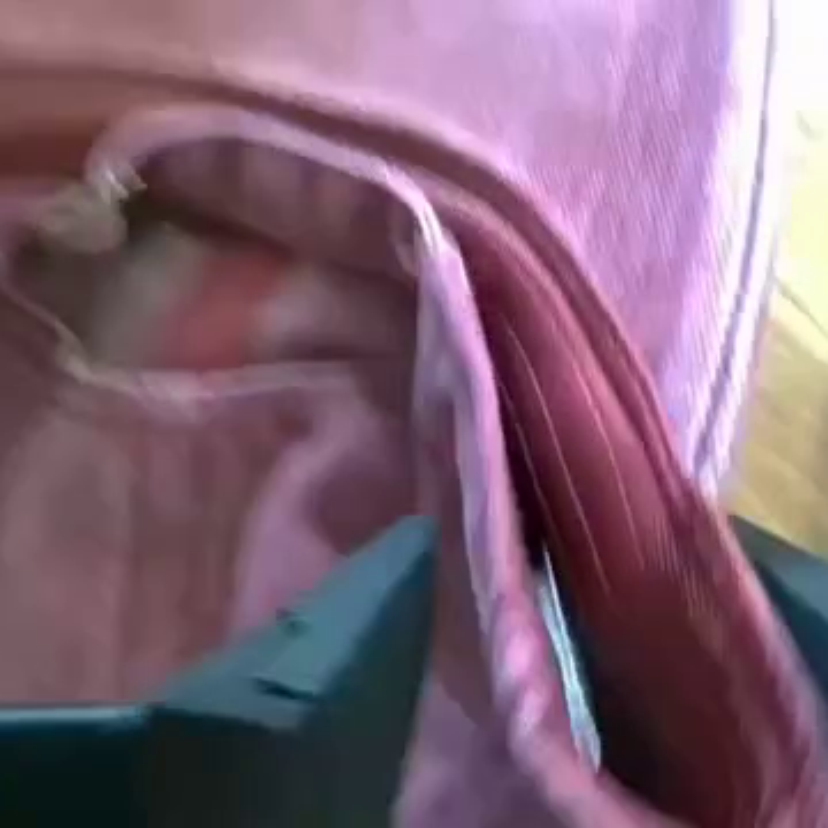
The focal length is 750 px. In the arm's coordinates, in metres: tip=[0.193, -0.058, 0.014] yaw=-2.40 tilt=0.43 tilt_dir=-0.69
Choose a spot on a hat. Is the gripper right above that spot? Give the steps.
Hat: at (566, 553)
Going straight down, the gripper lands at: (579, 542)
Gap right in the picture ~ -0.002 m
Gap up in the picture ~ -0.001 m
Picture right, in the arm's axes = (cos(yaw), sin(yaw)) = (cos(-2.40), sin(-2.40)) = (-0.737, -0.675)
Picture up, in the arm's axes = (-sin(yaw), cos(yaw)) = (0.675, -0.737)
Move = gap right * picture right + gap up * picture up = -0.002 * (-0.737, -0.675) + (-0.001) * (0.675, -0.737) = (0.001, 0.002) m
Target = tip + move = (0.193, -0.058) + (0.001, 0.002) = (0.194, -0.056) m
Length of the move = sqrt(0.001**2 + 0.002**2) = 0.002 m
Lined up (within 0.02 m)? 0.002 < 0.02, so yes
